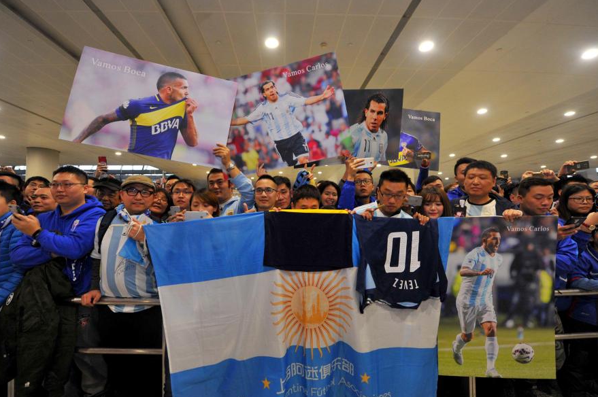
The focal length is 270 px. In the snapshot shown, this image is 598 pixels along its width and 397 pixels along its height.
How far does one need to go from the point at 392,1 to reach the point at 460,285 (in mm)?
4189

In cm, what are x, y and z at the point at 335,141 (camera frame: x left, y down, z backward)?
(-32, -51, -239)

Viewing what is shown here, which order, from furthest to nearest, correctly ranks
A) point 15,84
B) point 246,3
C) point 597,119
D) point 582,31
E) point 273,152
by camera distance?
1. point 597,119
2. point 15,84
3. point 582,31
4. point 246,3
5. point 273,152

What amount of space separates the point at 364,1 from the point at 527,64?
446cm

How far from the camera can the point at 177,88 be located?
2.19 metres

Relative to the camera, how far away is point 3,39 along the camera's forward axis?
16.1 feet

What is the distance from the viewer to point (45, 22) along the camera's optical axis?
4507 mm

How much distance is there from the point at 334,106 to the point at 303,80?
38cm

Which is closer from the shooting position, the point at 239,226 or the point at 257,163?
the point at 239,226

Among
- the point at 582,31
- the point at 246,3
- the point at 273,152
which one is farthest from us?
the point at 582,31

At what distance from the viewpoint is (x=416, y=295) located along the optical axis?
1.83m

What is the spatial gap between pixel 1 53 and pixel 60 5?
265 centimetres

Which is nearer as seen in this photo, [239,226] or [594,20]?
[239,226]

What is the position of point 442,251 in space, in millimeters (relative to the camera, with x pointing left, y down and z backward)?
(-1036, 389, -1959)

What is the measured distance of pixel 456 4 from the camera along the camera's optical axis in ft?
13.8

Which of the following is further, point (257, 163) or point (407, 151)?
point (407, 151)

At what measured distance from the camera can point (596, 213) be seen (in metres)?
2.07

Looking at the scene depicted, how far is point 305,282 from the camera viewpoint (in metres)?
1.83

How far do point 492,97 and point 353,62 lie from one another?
15.6ft

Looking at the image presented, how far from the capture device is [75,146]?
1182cm

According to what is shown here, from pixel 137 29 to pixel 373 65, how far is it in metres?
4.63

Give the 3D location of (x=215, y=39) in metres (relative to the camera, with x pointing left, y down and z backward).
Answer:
(1.55, -2.94, -4.95)

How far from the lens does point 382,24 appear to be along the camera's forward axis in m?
4.62
